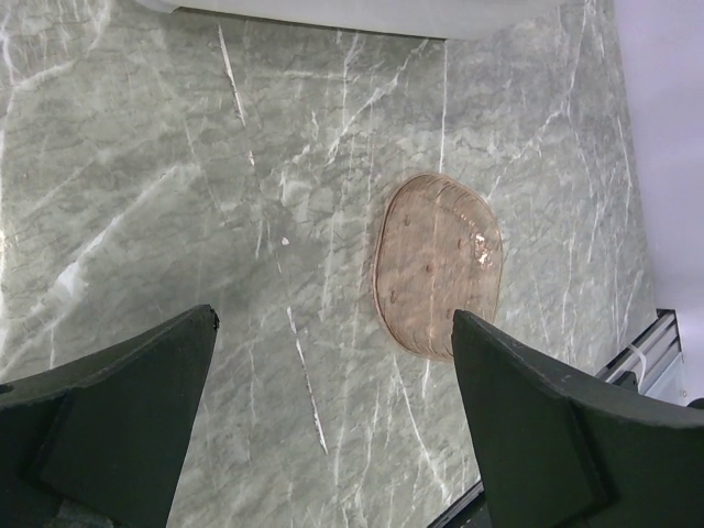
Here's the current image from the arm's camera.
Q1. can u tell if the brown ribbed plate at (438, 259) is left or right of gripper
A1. Right, judging by the image.

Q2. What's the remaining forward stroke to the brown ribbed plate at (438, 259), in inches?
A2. Around 6.2 in to go.

